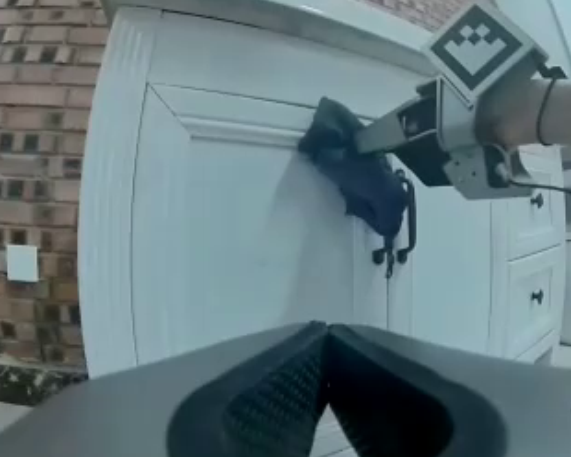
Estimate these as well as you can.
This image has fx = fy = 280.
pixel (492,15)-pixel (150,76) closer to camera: pixel (492,15)
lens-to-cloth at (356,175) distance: 28 centimetres
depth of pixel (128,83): 28 centimetres
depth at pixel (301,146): 31 centimetres
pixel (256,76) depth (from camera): 31 centimetres
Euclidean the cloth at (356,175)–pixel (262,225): 13 centimetres
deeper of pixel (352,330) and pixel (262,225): pixel (262,225)
